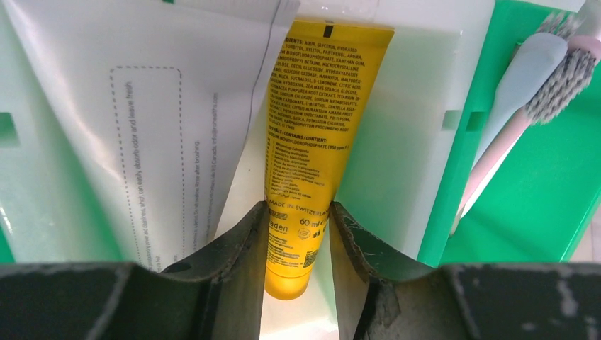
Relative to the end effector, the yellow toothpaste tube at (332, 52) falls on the right.
